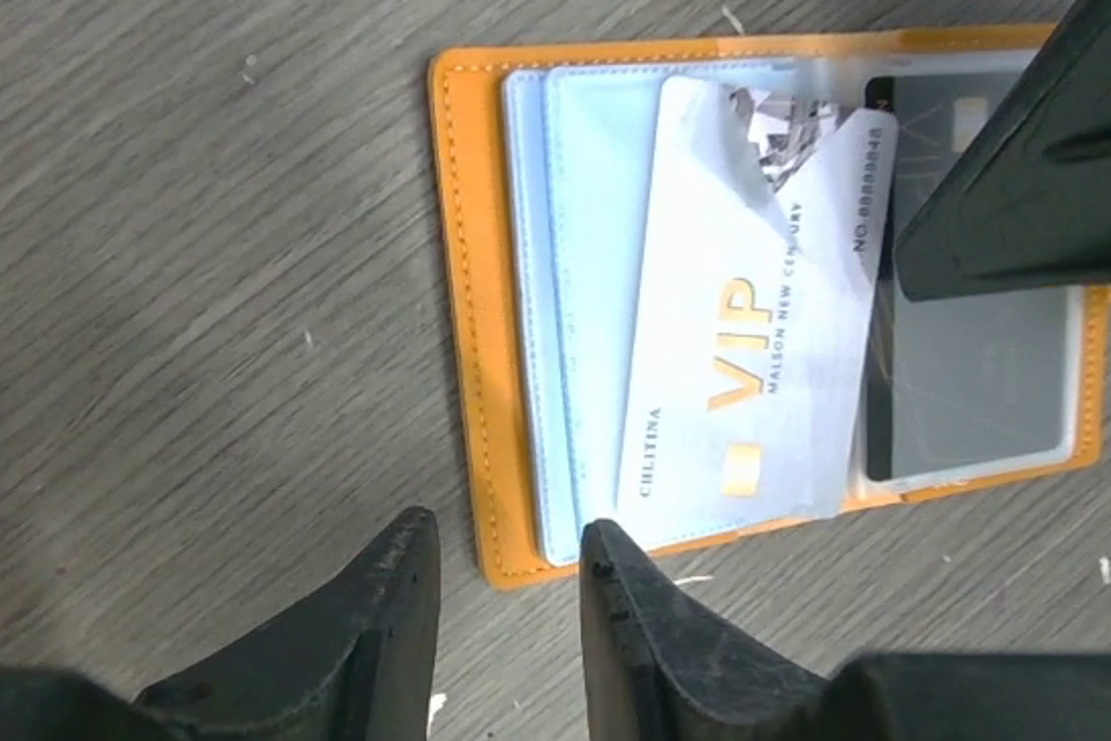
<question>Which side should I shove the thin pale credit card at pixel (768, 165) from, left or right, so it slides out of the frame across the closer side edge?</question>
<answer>left</answer>
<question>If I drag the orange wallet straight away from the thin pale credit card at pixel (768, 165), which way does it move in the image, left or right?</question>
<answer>left</answer>
